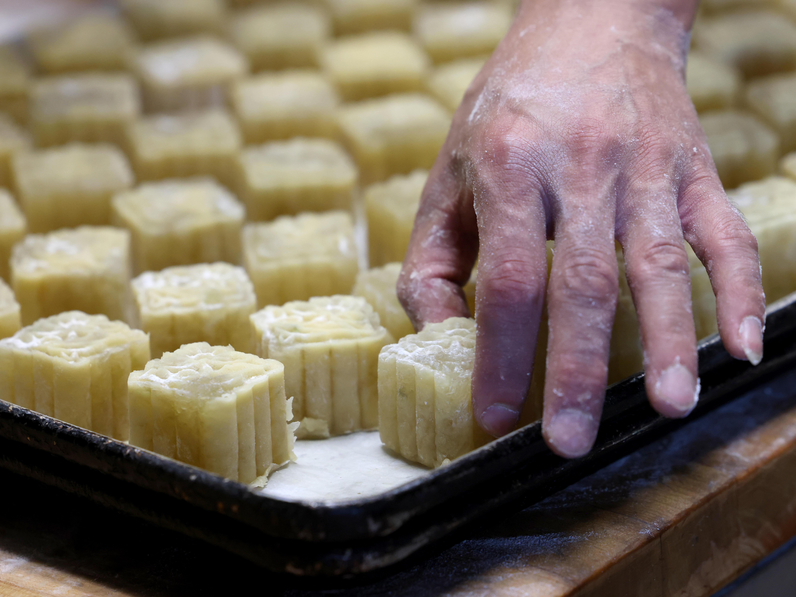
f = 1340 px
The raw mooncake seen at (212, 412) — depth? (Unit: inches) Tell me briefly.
The raw mooncake seen at (212, 412) is at a depth of 17.4 in.
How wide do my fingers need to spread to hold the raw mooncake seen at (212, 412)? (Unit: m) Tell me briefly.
To fit around the raw mooncake seen at (212, 412), the fingers should spread 0.058 m.
